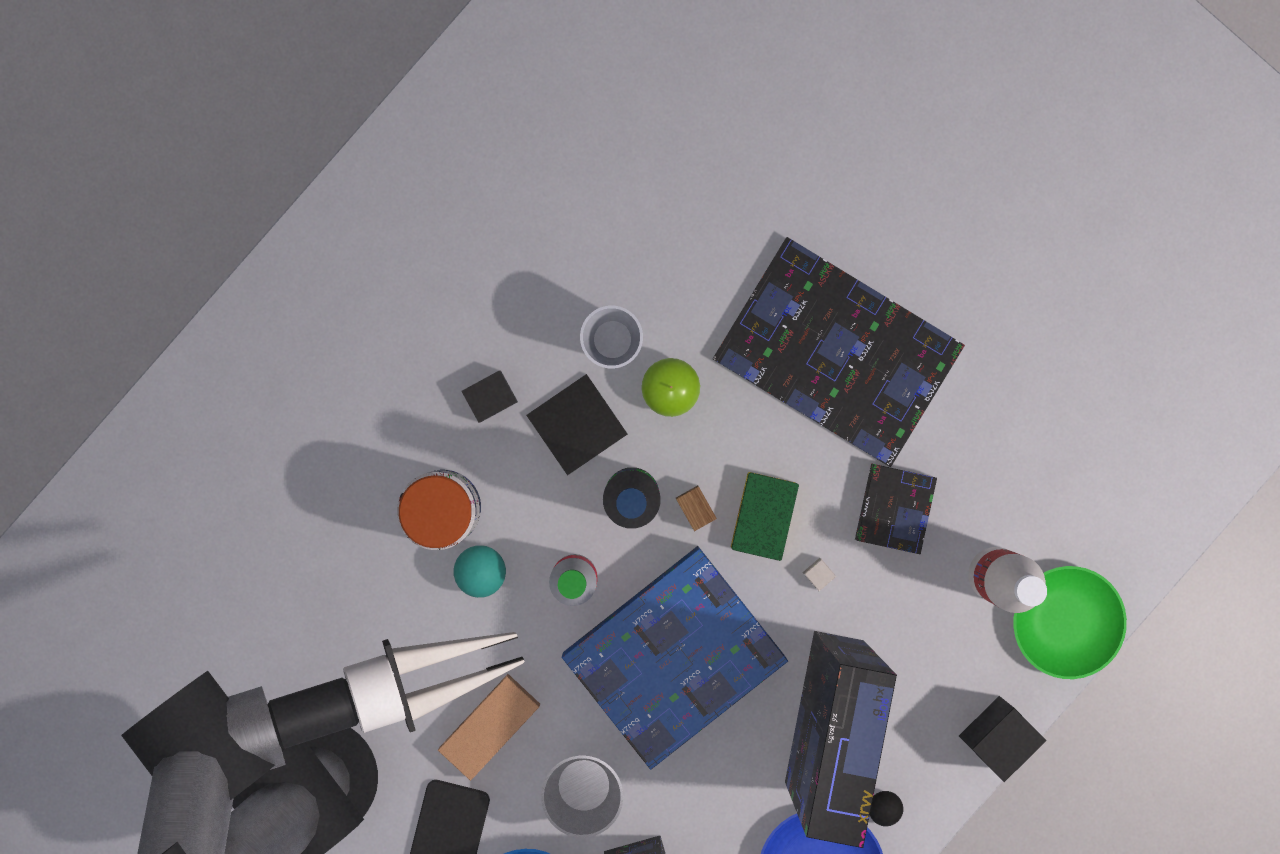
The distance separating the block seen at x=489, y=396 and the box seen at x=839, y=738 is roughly 1.9 feet.
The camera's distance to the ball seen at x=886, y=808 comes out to 8.1 feet.
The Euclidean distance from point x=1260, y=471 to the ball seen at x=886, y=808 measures 1.8 feet.
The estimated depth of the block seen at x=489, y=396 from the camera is 8.1 feet.
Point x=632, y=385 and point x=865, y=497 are 0.9 feet apart.
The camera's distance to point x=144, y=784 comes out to 8.2 feet.
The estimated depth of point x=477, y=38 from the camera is 8.2 feet.
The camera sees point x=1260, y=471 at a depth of 8.2 feet.
